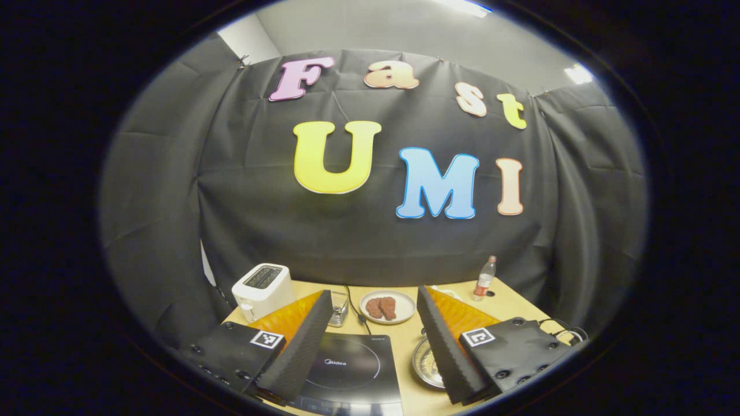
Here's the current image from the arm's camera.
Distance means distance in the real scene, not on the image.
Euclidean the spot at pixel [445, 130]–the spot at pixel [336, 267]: 846 mm.
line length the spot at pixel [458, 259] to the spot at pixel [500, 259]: 286 mm.
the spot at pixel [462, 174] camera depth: 727 mm.
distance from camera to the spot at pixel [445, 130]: 709 mm.
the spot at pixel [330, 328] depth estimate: 493 mm.
